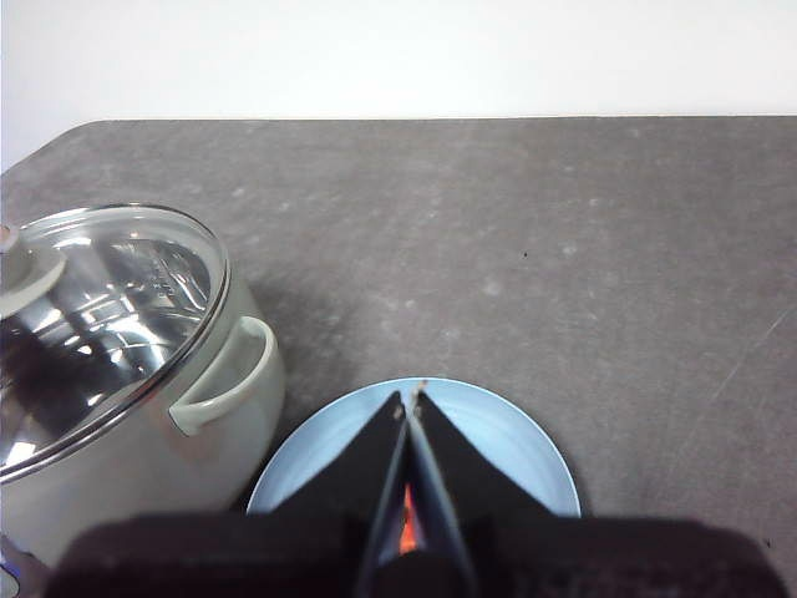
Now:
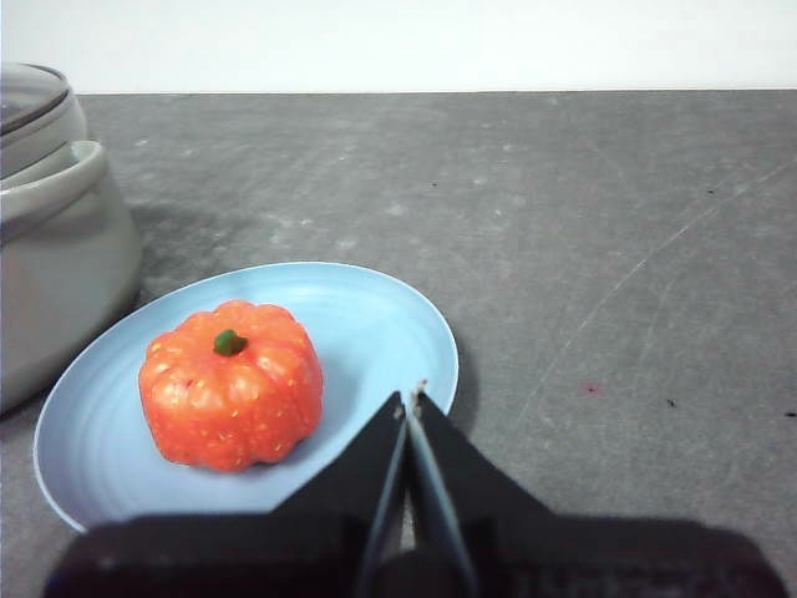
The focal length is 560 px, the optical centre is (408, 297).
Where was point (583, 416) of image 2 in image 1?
hidden
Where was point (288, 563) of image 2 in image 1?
on the gripper
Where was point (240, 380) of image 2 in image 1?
hidden
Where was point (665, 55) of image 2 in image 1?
[754, 80]
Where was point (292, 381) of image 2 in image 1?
hidden
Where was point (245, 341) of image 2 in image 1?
hidden
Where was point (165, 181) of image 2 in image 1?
[271, 247]
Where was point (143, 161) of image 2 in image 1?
[246, 218]
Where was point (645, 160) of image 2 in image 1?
[736, 223]
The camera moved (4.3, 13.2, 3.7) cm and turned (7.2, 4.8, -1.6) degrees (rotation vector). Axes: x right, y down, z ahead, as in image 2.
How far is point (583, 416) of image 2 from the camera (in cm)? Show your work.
Match in image 1: hidden, so can't triangulate
Depth by eye ≈ 27.4 cm
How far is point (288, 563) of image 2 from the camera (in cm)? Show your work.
Match in image 1: it moves with the camera, so can't triangulate
Depth by eye ≈ 5.2 cm
